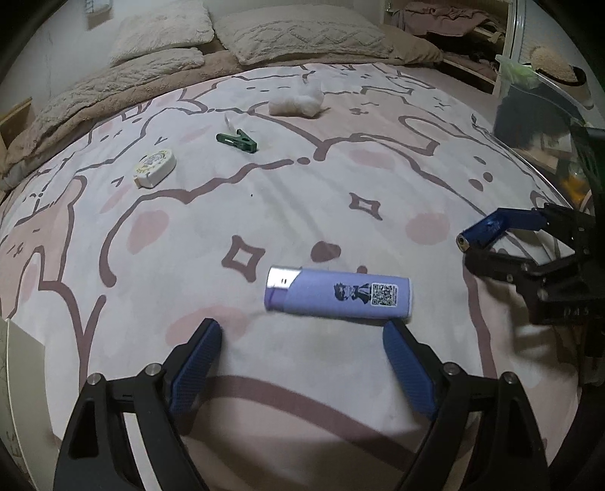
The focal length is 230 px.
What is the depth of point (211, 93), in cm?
37.3
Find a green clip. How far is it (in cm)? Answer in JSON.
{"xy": [242, 142], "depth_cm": 21.7}
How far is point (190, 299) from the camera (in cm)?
12.5
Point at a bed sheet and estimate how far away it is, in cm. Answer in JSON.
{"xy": [112, 270], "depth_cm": 13.9}
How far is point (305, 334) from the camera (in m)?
0.113
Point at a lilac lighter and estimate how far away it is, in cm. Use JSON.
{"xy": [305, 292], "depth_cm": 11.7}
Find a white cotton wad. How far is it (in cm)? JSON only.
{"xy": [303, 99], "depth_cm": 26.4}
